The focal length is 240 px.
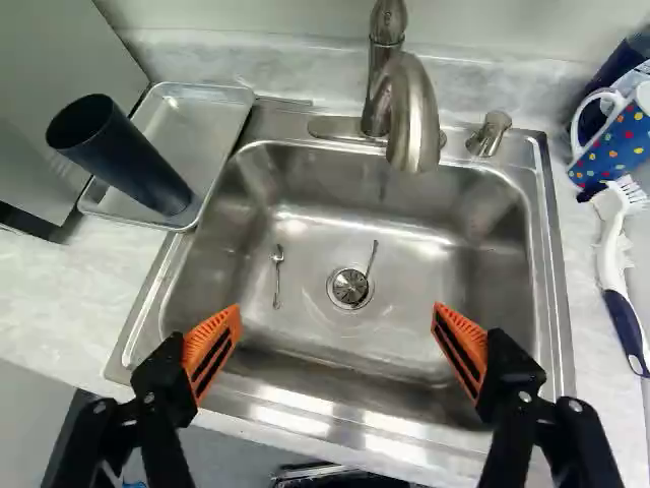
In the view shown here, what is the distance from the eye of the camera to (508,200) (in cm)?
42.2

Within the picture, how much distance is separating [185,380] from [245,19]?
567mm

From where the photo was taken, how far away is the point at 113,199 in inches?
17.07

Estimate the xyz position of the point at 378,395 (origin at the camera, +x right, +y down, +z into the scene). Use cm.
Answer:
(6.4, 20.9, 35.7)

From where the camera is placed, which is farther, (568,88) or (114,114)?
(568,88)

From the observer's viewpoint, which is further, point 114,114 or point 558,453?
point 114,114

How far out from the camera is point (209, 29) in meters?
0.442

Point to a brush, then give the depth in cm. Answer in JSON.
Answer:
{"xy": [614, 264], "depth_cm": 33.1}

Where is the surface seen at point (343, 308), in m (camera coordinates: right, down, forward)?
(0.021, 0.127, 0.565)

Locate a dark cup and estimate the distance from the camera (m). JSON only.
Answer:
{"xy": [127, 157], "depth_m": 0.298}

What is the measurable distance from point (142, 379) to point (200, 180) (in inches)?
16.43

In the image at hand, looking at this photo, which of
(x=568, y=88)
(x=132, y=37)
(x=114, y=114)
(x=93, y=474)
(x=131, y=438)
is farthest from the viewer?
(x=132, y=37)

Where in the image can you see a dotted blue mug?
(614, 142)

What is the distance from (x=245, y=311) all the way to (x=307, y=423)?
31.2 centimetres

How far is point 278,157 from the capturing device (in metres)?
0.495

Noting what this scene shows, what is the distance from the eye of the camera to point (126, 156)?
0.973 feet

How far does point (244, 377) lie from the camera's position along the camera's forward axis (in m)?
0.327

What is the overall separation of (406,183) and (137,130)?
1.431 ft

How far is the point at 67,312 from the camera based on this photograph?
14.34 inches

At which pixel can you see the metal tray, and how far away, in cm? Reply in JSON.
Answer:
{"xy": [220, 107], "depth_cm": 50.4}

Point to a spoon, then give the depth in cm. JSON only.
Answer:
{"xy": [277, 257], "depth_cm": 59.3}

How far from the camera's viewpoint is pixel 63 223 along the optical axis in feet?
1.368
